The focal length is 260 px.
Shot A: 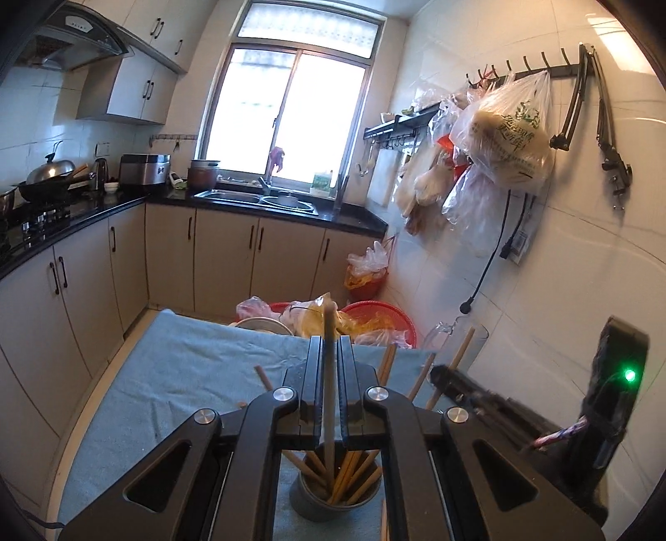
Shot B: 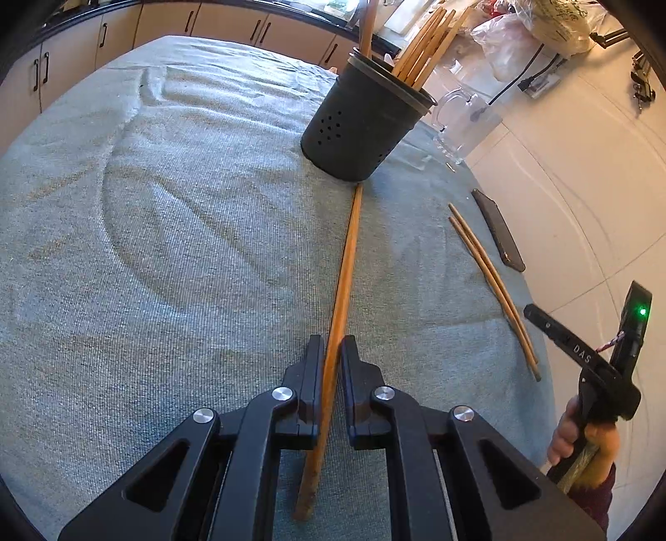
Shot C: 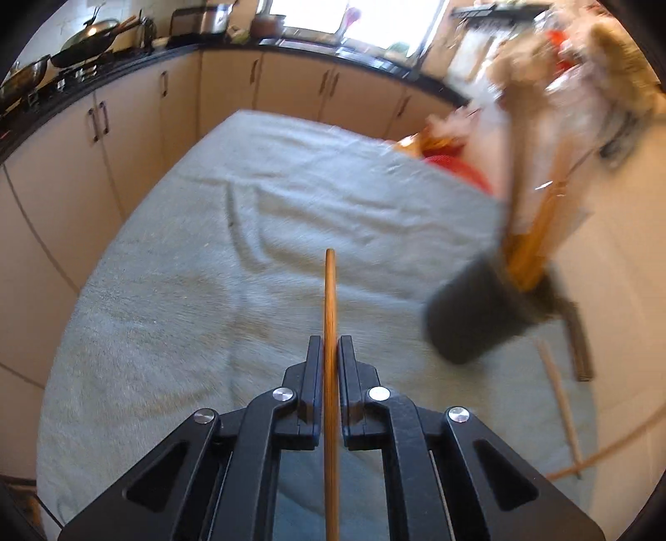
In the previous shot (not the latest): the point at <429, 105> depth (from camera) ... 15 centimetres
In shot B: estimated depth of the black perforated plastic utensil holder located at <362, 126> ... 16 centimetres
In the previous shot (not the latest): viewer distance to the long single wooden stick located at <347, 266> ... 16 centimetres
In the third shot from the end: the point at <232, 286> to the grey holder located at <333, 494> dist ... 140 centimetres
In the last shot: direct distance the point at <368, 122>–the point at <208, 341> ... 135 centimetres
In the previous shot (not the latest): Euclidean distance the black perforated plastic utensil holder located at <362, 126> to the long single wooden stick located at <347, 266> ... 11 centimetres
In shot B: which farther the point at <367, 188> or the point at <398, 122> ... the point at <367, 188>
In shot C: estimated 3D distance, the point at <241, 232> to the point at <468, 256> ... 27 centimetres
